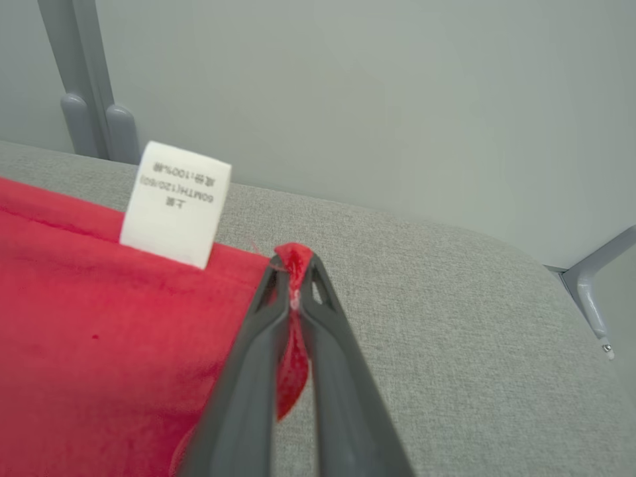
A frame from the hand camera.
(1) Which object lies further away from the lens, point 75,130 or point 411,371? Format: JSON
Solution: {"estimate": "point 75,130"}
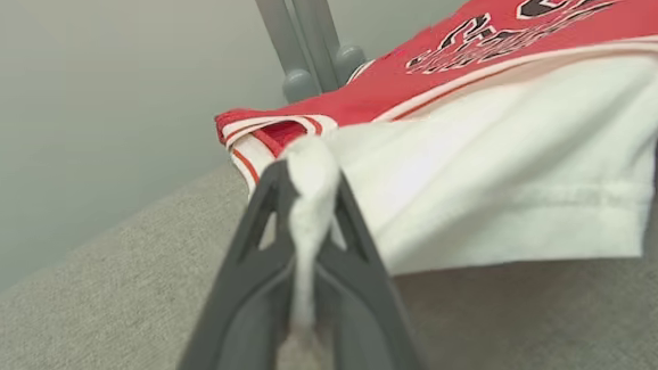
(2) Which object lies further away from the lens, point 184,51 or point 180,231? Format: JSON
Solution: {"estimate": "point 184,51"}
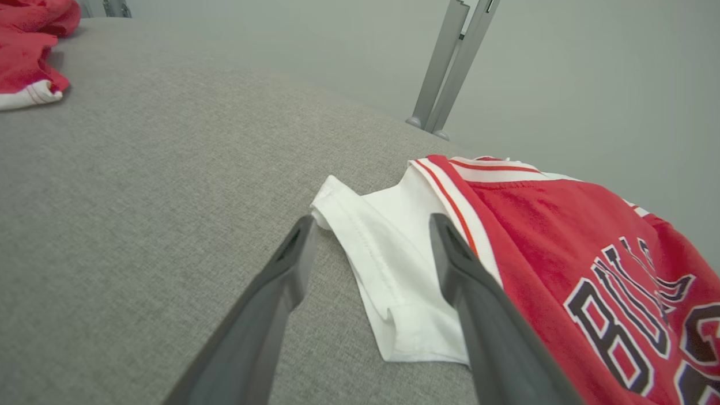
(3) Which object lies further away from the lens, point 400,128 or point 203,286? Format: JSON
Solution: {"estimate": "point 400,128"}
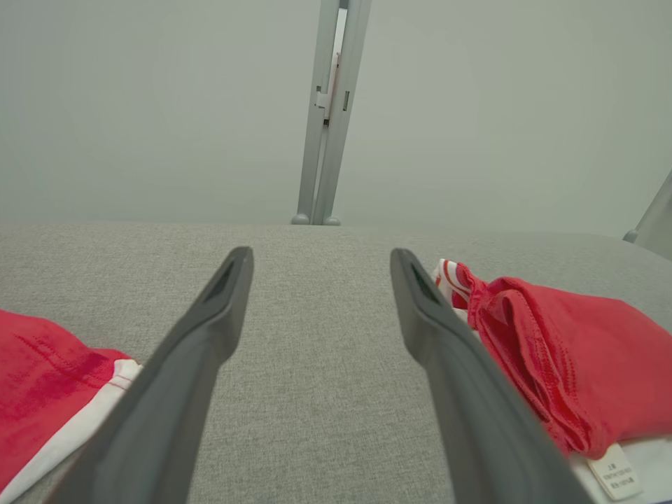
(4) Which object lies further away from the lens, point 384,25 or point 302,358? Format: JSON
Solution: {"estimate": "point 384,25"}
